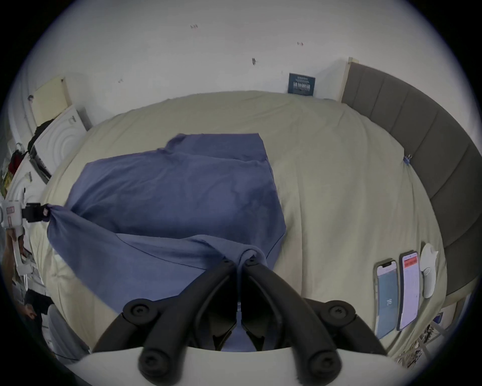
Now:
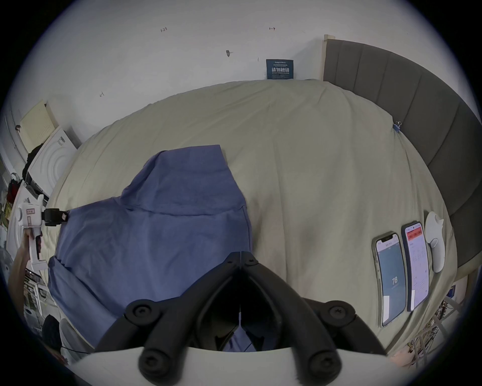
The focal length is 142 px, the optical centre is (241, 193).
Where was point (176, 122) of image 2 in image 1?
[198, 124]
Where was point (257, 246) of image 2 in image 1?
[278, 260]
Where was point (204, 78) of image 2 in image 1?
[226, 82]
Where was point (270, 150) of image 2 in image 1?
[294, 170]
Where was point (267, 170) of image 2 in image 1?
[291, 189]
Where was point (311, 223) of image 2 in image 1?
[327, 244]
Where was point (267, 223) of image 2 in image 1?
[289, 239]
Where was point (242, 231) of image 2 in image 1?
[266, 246]
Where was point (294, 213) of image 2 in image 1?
[313, 233]
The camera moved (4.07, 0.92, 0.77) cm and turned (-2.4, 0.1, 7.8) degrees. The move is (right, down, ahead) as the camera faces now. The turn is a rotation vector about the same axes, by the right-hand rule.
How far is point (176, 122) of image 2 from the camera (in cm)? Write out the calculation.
Match in image 1: (198, 124)
Lens distortion: too large to triangulate
Estimated depth ~ 37.7 cm
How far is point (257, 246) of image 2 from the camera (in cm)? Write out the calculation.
Match in image 1: (278, 260)
Lens distortion: too large to triangulate
Estimated depth ~ 16.7 cm
